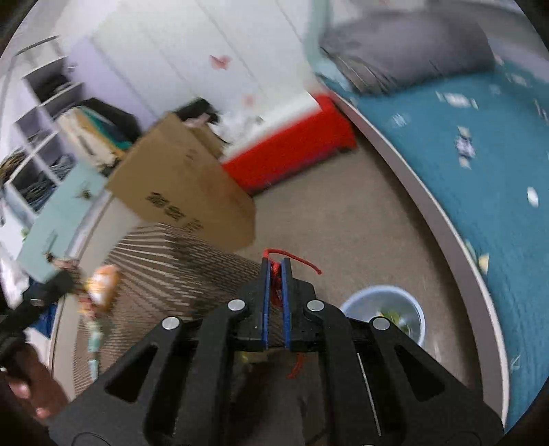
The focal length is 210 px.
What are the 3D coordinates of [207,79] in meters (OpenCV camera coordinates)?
(-0.451, -0.881, 1.162)

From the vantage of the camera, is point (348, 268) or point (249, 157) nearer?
point (348, 268)

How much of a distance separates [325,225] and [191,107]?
106.7cm

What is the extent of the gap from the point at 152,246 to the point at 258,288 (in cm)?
26.7

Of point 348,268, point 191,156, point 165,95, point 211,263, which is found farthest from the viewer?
point 165,95

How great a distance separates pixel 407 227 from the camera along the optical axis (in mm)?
780

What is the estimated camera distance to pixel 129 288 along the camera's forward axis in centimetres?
25.6

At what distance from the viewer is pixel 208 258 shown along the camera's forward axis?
0.312m

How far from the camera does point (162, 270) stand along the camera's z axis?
22.8 cm

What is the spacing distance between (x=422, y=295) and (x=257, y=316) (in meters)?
0.791

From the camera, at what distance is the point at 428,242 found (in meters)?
0.686

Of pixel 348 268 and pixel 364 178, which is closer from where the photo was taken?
pixel 348 268

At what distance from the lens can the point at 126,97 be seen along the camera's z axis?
1.074m

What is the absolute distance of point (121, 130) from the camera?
3.233 ft

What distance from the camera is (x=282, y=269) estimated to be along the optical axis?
0.359 feet

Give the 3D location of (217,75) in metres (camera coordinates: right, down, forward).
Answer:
(-0.381, -0.898, 1.155)

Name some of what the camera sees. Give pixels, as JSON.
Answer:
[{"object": "string", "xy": [295, 258]}]

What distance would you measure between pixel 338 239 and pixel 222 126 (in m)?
0.936
